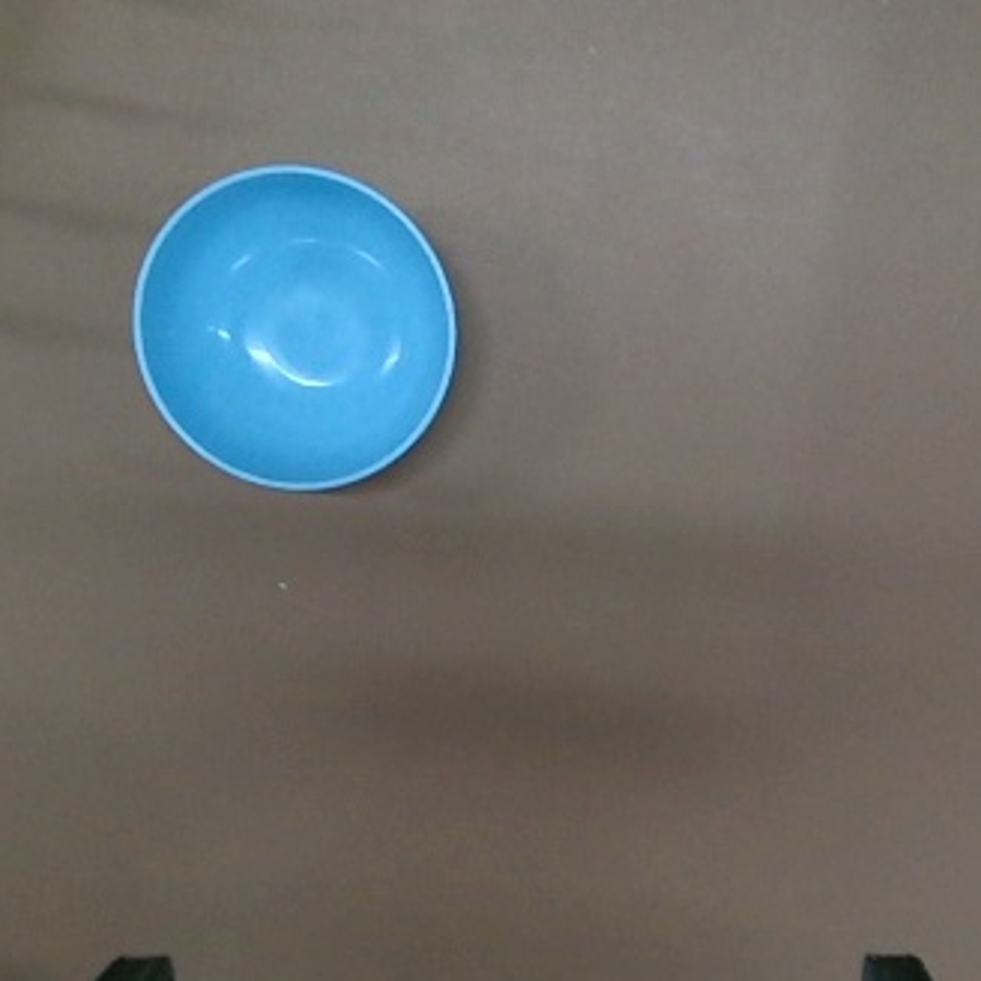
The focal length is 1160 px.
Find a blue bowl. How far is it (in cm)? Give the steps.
Position in the image: (297, 333)
Endpoints: (177, 210), (412, 445)
Apparent size = √((412 - 177)² + (445 - 210)²) = 332 px
Physical size ≈ 13.5 cm
Distance = focal length × physical size / apparent size = 1160 × 13.5 / 332 = 47.2 cm
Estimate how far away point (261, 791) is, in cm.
57.8
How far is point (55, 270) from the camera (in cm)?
52.6
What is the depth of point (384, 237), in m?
0.498
